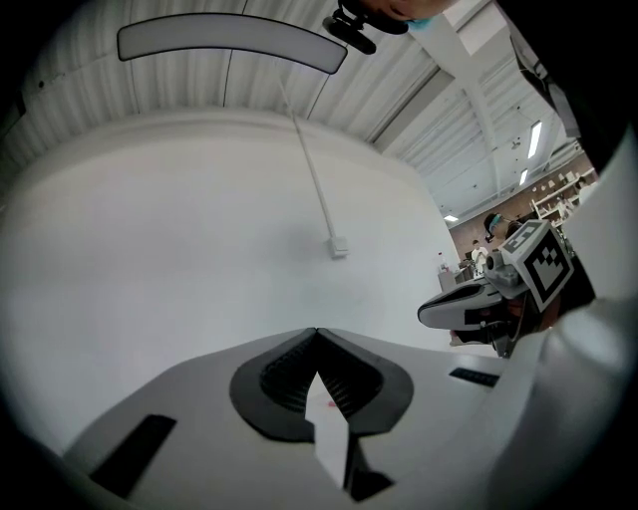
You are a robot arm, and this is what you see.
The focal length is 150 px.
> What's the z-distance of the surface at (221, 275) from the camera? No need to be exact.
48 centimetres, roughly.
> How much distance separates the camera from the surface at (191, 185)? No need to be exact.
52 centimetres.
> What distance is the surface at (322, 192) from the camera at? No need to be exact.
Roughly 82 centimetres from the viewpoint.
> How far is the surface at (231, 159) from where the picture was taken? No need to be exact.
It's roughly 65 centimetres from the lens.
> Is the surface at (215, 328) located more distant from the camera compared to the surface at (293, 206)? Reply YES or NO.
NO
